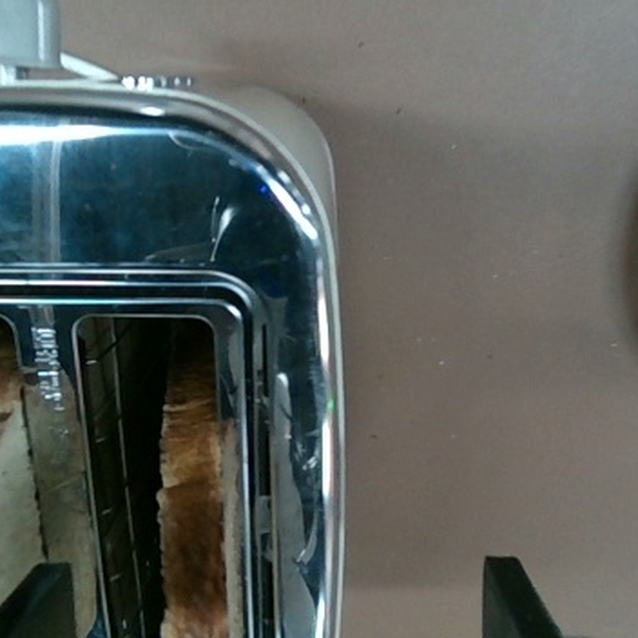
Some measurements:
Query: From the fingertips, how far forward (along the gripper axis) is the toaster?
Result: 10 millimeters
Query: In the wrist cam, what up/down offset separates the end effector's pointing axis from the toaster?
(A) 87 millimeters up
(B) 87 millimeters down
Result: A
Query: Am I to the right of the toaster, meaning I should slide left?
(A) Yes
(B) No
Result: A
